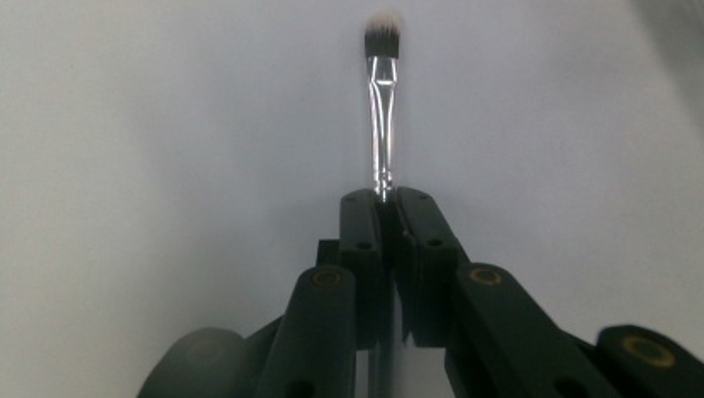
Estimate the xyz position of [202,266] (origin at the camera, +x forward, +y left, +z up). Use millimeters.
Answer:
(114, 46, -21)

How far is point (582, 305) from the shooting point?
107mm

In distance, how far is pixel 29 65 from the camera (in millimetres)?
113

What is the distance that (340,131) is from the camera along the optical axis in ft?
0.354

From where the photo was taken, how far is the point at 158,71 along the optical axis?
11.1cm

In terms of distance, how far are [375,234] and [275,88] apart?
5.8 cm

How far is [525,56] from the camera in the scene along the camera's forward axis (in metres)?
0.103

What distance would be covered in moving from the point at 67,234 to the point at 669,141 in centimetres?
18.2

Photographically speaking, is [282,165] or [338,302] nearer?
[338,302]

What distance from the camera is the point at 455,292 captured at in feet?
0.219

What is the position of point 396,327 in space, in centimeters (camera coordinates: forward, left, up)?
(9.2, -1.1, -3.2)

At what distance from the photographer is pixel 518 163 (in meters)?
0.105

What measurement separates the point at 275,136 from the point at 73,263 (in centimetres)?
7.8

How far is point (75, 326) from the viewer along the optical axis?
11.9 cm

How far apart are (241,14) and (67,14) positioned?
0.055 m

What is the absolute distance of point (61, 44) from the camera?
0.112 meters

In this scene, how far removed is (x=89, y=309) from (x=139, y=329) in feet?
0.060

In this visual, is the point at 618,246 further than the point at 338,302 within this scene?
Yes

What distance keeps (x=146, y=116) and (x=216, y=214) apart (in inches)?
1.45

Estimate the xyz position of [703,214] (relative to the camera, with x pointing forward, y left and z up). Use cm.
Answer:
(10.3, -9.8, -0.4)
